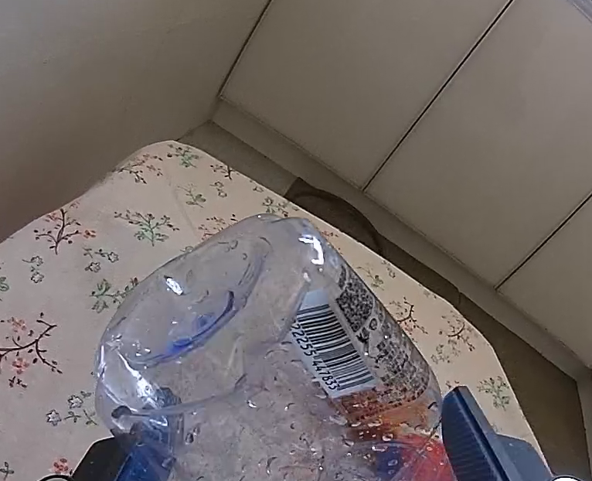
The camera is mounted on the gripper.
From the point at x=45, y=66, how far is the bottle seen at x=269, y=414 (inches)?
18.7
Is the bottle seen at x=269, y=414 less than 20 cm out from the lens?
Yes.
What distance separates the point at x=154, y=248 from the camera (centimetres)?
37.4
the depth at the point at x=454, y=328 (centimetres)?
51.6
